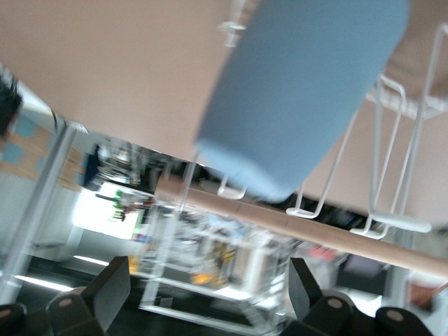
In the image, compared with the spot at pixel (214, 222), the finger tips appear lower.
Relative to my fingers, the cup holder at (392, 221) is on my right.
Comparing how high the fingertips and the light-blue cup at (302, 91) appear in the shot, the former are lower.
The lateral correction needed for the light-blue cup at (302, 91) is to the right.
